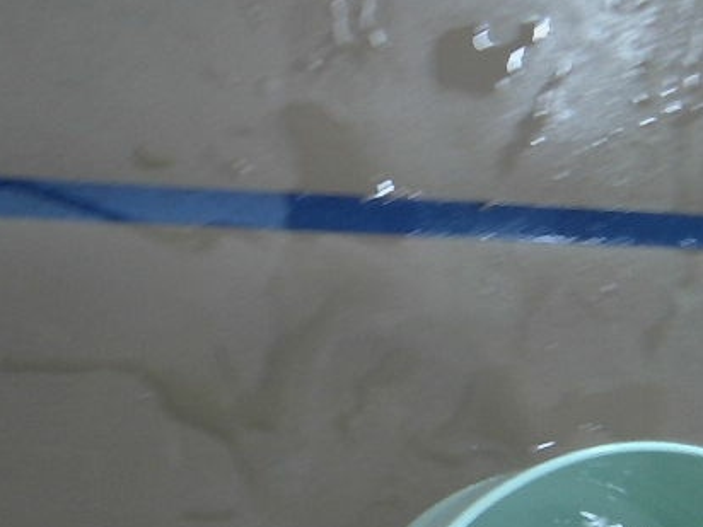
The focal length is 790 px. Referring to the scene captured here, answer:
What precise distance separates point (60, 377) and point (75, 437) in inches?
0.57

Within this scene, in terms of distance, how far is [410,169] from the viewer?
0.694ft

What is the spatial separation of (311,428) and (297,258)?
0.043m

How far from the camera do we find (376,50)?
21.5 centimetres

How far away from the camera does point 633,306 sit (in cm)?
22.2

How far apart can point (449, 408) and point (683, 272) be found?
0.078 meters

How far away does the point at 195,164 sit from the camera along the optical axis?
198 millimetres

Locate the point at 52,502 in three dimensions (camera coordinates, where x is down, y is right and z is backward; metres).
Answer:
(0.055, -0.069, -0.176)

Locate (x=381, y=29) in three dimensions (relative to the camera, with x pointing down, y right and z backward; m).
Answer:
(-0.061, 0.008, -0.216)

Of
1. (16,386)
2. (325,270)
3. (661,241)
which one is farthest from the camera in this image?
(661,241)

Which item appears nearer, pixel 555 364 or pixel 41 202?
pixel 41 202

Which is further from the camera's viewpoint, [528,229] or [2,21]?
[528,229]

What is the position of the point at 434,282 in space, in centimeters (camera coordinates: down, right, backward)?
(0.5, 2.1, -20.8)

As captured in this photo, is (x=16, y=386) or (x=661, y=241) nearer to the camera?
(x=16, y=386)

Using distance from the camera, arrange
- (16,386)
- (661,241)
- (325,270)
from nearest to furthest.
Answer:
(16,386), (325,270), (661,241)

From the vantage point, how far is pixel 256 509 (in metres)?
0.187

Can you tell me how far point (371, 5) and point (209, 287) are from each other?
8.7cm

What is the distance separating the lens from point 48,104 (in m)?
0.191

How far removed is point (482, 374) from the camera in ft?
0.681

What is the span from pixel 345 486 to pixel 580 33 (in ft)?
0.460

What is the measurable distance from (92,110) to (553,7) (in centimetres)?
12.8

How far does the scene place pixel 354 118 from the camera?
21.0 cm

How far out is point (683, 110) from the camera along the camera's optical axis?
23.6 centimetres
